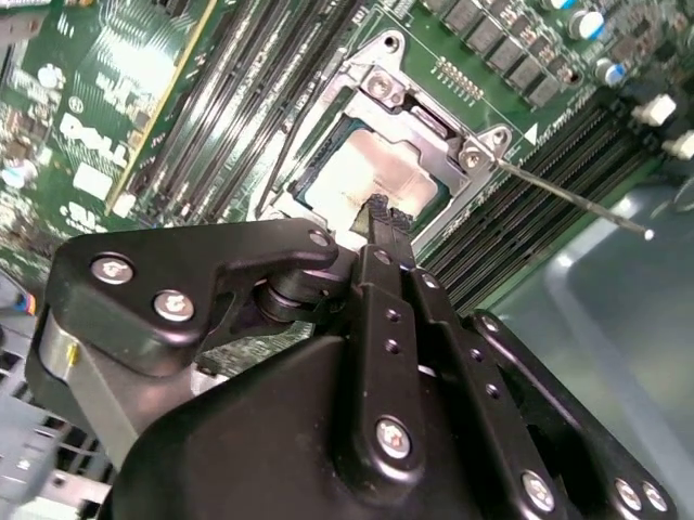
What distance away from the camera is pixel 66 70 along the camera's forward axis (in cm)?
15.5

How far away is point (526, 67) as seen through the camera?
0.487ft

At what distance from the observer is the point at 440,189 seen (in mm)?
175

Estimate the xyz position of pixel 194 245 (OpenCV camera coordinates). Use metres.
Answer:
(-0.030, -0.003, 0.087)

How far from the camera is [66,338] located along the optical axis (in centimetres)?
7.0

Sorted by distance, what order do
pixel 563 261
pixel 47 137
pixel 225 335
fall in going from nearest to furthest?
pixel 225 335 < pixel 47 137 < pixel 563 261

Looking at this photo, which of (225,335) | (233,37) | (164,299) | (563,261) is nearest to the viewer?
(164,299)

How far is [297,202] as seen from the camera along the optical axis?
0.178 metres

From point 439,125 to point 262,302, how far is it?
3.93 inches

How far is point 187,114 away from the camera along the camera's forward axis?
0.525 ft

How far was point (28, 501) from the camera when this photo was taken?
0.169 metres

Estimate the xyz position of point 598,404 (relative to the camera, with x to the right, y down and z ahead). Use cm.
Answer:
(8.9, 5.2, 15.1)

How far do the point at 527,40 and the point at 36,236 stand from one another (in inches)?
8.65

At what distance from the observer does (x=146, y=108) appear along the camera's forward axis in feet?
0.534

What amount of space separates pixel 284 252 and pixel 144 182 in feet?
0.328

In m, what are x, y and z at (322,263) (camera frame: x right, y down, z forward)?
(-0.006, 0.002, 0.110)

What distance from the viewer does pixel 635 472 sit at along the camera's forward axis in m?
0.084

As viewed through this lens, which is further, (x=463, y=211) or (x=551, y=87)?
(x=463, y=211)

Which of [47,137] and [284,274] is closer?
[284,274]

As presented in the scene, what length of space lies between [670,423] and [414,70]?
0.142 m

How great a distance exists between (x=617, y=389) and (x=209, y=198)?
171 mm

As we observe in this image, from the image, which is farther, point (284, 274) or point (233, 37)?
point (233, 37)

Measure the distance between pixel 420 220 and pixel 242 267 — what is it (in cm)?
11.2
